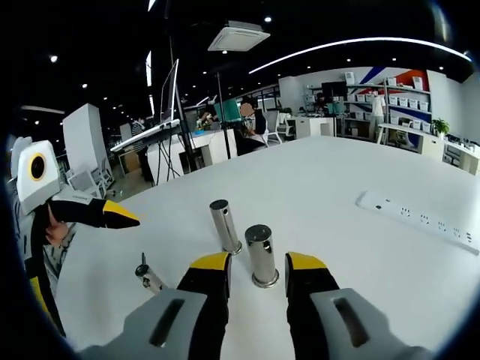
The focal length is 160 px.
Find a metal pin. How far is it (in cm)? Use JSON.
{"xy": [265, 275], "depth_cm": 11.9}
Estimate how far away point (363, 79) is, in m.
3.25
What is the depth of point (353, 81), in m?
3.44
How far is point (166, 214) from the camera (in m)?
0.27
